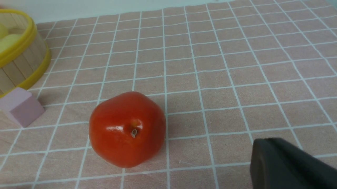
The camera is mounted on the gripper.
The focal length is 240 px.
Can you tell how far the red fruit seen at x=127, y=129 is from the camera? I need it in cm. Answer in JSON.
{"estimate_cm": 21.6}
The red fruit seen at x=127, y=129 less wide than 20 cm? Answer in JSON.
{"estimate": true}
